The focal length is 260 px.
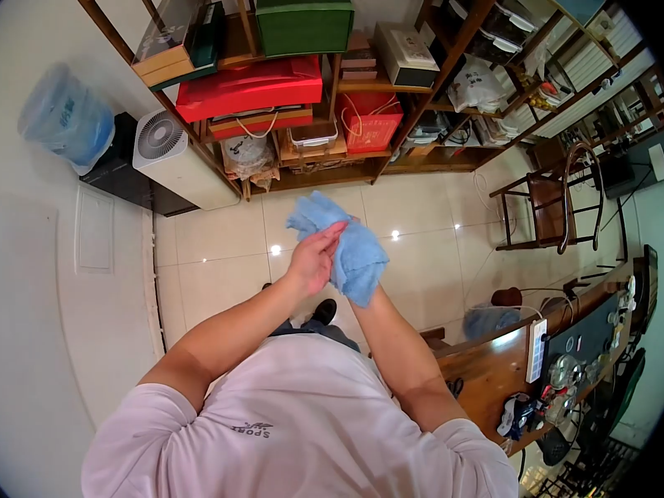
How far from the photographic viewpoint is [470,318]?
1537 mm

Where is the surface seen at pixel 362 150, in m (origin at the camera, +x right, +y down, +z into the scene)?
(0.141, -0.439, 1.080)

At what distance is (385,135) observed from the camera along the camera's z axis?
3.203 ft

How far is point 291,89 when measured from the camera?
1.754 ft

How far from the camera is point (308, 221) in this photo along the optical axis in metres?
0.495

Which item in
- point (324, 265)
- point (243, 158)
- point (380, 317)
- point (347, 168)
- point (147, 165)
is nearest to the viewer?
point (380, 317)

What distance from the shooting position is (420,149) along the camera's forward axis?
142.6 cm

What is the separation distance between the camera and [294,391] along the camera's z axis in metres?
0.262

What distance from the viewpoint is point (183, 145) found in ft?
2.424

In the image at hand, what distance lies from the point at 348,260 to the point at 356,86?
53.1 centimetres

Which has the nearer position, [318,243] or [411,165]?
[318,243]

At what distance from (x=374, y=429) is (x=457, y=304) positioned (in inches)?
62.75

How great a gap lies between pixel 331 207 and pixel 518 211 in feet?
6.322

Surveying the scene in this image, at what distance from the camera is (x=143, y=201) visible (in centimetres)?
126.9

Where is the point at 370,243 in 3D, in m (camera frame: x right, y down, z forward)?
(0.071, -0.010, 0.474)

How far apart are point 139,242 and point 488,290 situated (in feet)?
7.872

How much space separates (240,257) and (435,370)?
1309mm

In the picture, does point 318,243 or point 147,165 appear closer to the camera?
point 318,243

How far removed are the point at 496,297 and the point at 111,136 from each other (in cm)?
241.8

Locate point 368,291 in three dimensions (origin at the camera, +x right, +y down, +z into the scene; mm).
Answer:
(65, 76, 454)

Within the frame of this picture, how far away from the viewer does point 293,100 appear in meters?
0.582

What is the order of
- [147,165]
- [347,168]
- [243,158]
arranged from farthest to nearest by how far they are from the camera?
[347,168], [243,158], [147,165]
